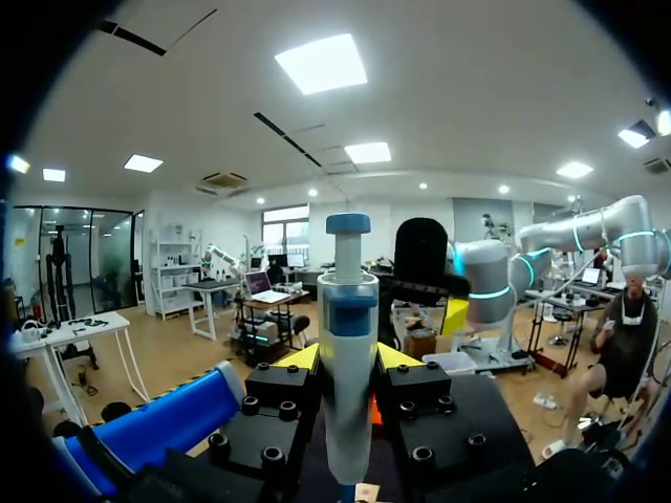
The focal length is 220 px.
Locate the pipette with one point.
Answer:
[348, 314]

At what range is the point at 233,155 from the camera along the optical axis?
2.627 meters

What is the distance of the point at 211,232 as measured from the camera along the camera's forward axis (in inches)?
179.46

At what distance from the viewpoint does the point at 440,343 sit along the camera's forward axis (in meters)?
2.547

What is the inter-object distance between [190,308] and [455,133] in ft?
14.328

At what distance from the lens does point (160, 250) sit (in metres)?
3.241

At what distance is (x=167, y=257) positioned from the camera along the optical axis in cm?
338.0

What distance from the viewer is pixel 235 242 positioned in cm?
537.6

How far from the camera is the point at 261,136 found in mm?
2261

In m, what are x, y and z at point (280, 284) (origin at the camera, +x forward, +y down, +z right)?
(2.467, 0.256, -0.757)

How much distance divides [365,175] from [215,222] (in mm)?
3715

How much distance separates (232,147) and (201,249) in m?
2.820

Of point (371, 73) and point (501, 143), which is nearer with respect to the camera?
point (371, 73)

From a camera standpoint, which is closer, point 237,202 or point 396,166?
point 396,166

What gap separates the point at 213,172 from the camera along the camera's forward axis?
3.041 m

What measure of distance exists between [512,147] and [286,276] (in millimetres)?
5197

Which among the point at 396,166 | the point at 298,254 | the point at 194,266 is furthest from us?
the point at 298,254

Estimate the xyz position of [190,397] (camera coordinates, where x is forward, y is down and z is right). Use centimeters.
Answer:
(17.3, 15.7, -18.0)
